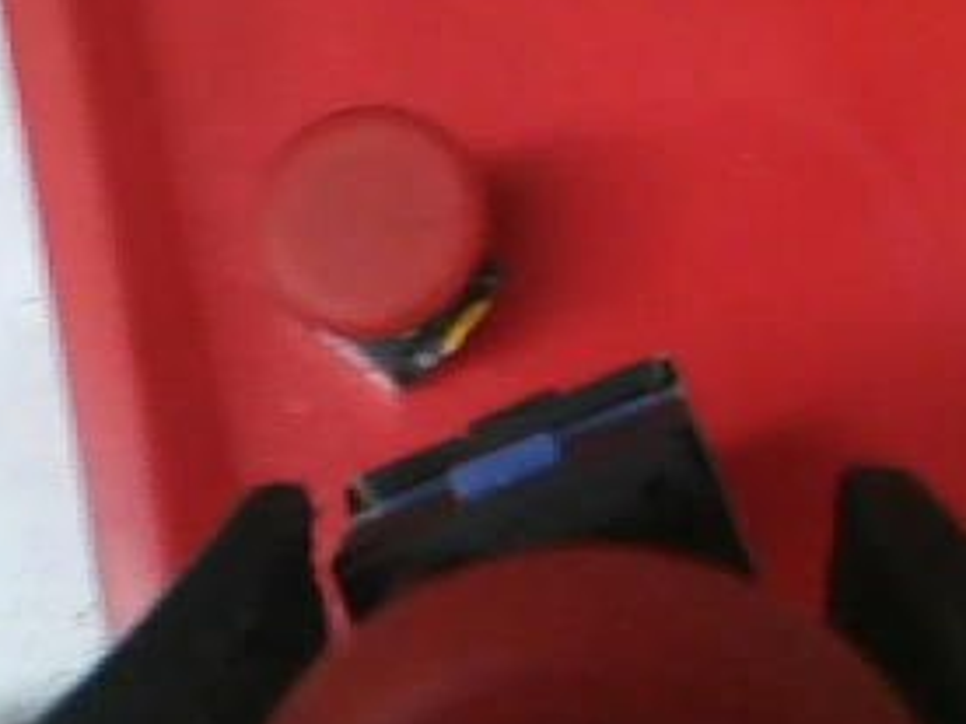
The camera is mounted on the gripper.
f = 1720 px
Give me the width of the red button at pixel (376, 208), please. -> It measures about 3.7 centimetres.
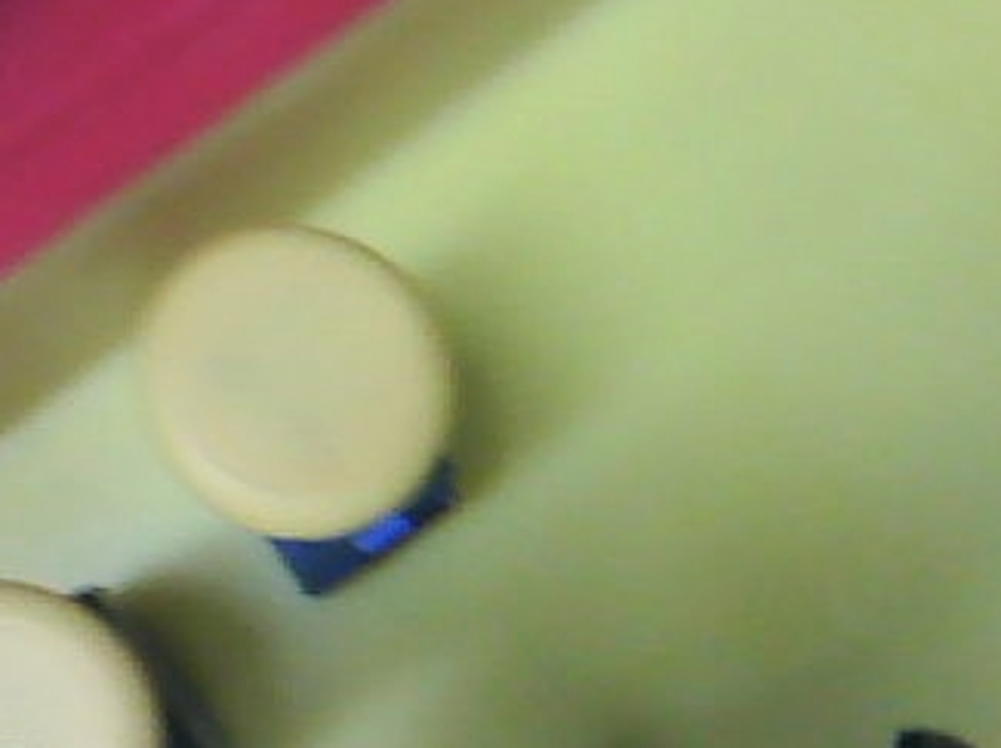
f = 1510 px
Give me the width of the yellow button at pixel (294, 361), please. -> It measures about 3.6 centimetres.
